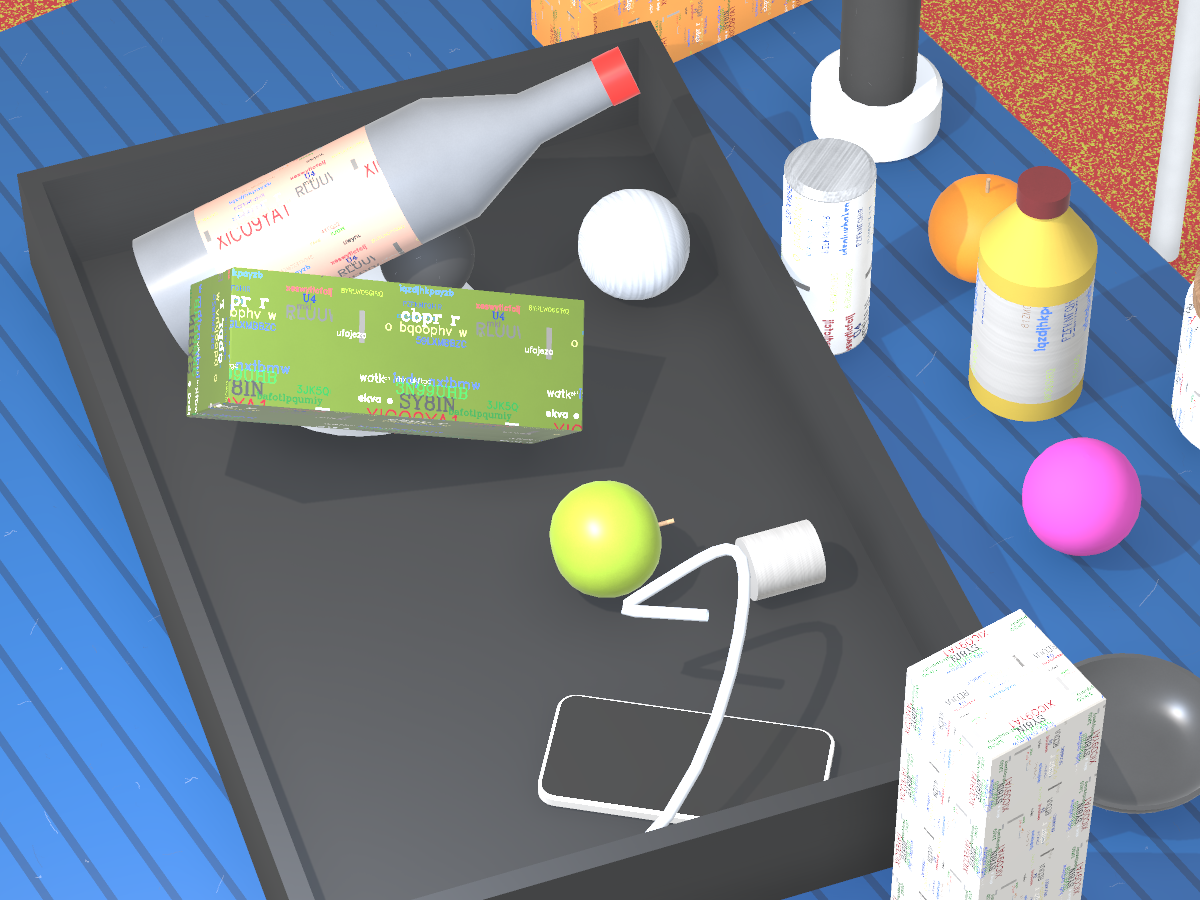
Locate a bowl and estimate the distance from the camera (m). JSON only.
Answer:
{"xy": [1146, 733], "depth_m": 2.238}

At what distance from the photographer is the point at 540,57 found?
2.51 meters

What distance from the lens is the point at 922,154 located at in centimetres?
255.7

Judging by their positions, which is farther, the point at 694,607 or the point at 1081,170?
the point at 1081,170

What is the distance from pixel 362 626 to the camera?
229.6cm

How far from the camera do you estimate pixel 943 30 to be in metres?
3.98

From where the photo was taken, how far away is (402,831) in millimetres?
2199

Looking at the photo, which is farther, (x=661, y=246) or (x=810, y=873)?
(x=661, y=246)

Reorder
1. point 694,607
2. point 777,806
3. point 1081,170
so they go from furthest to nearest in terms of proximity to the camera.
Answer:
point 1081,170, point 694,607, point 777,806

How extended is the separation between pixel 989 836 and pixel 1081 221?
0.45m

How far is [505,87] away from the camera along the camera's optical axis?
2.51 meters

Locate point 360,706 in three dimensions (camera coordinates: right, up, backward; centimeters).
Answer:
(-13.1, -14.1, -225.7)

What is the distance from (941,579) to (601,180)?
43.7 centimetres

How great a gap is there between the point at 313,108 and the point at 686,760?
19.89 inches

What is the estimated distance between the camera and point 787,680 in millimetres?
2267

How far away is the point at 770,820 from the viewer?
83.27 inches

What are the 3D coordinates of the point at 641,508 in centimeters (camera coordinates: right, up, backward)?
(2.3, -3.2, -227.6)

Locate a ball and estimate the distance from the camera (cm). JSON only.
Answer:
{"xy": [1081, 496], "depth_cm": 228.3}

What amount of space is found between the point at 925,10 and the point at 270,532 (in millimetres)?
1793
